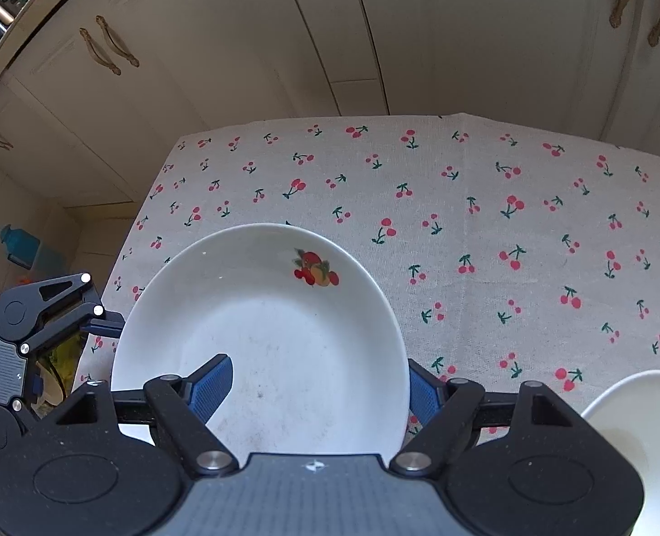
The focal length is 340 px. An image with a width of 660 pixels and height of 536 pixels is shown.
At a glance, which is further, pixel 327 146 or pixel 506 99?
pixel 506 99

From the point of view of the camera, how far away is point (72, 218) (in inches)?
47.94

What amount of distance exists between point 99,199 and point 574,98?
1.460 metres

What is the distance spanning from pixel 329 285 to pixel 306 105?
0.491 meters

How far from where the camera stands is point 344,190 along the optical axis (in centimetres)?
22.5

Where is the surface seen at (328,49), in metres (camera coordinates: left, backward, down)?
(-0.001, -0.428, -0.327)

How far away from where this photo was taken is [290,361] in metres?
0.160

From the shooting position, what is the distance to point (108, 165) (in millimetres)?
844

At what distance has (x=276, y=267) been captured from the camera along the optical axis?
0.176 metres

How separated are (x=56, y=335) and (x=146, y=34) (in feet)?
1.738

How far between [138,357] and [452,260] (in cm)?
18.9

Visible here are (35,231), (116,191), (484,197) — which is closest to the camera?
(484,197)

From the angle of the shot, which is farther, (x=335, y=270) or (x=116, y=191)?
(x=116, y=191)

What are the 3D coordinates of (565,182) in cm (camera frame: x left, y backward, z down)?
(-15.7, -18.0, -5.9)

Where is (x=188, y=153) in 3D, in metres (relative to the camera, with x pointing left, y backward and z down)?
(0.137, -0.298, -0.114)

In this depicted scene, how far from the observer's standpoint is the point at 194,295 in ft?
0.606

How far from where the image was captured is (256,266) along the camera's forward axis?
0.589ft

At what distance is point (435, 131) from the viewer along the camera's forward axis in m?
0.223

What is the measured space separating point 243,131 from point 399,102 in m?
0.324

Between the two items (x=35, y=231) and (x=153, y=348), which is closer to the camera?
(x=153, y=348)

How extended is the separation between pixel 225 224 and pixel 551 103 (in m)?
0.501

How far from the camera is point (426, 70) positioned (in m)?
0.426

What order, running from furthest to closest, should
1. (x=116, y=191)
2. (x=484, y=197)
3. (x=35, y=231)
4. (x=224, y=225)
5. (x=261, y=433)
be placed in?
(x=35, y=231), (x=116, y=191), (x=224, y=225), (x=484, y=197), (x=261, y=433)
